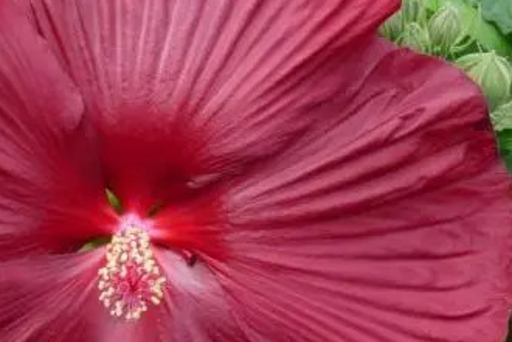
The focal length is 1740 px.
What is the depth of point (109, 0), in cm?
52.6
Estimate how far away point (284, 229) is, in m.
0.524
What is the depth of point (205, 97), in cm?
52.4
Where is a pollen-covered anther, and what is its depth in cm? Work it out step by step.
Location: (131, 275)
Edges: (129, 319), (132, 226)
Size in the image = √((132 − 129)² + (319 − 226)²) = 93 px
Actual size ≈ 2.9 cm
Depth = focal length × actual size / size in the image = 1740 × 2.9 / 93 = 54.3 cm
